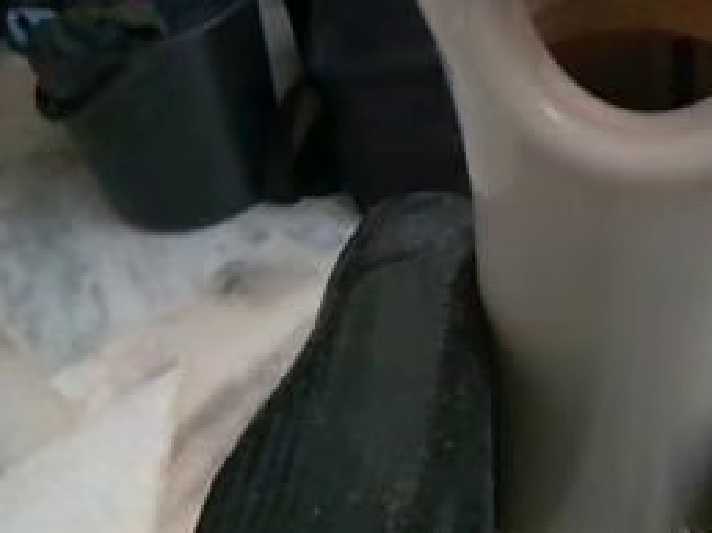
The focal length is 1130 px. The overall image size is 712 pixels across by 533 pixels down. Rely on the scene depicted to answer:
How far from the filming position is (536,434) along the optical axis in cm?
7.8

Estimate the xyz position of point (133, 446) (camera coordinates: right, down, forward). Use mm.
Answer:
(-203, 166, 1110)

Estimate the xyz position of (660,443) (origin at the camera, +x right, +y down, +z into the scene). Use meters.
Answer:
(0.021, 0.012, 0.075)

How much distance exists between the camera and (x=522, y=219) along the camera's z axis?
6.5 centimetres

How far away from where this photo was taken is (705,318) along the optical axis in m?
0.066

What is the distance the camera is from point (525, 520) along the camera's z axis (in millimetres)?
87

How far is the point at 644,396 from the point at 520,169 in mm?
19

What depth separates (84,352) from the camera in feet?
3.996

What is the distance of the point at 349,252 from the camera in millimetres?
85

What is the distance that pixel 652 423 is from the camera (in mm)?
73

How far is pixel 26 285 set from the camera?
1310 millimetres

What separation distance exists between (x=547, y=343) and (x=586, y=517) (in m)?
0.019

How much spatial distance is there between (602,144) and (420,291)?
0.020 m

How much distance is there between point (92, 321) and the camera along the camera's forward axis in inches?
49.09

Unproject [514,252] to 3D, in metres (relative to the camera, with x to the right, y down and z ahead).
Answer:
(0.010, -0.001, 0.068)
